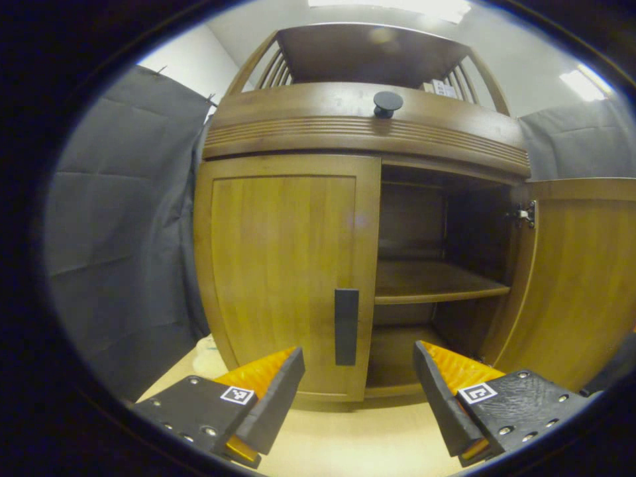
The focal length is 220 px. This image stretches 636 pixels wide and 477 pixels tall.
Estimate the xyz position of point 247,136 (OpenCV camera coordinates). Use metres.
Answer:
(-0.078, -0.119, 0.189)

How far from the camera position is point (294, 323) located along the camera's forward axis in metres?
0.212

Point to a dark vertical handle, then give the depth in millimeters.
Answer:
(346,326), 204 millimeters

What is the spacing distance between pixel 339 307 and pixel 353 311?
0.049 ft

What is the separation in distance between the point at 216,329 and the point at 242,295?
0.078 m

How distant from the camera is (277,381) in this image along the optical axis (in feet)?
0.296

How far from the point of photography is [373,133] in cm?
17.9

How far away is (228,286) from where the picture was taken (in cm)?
21.3

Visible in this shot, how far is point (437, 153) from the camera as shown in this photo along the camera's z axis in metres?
0.173

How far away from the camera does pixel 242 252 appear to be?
0.206 metres

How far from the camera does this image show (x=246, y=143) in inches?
7.50

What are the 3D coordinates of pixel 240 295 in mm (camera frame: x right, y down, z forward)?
(-87, 69, 213)

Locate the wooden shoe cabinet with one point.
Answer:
(366, 126)

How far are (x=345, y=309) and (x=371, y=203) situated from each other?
0.121m

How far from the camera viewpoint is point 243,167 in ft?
0.634

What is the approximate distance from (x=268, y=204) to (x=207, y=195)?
74 millimetres

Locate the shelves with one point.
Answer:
(435, 281)
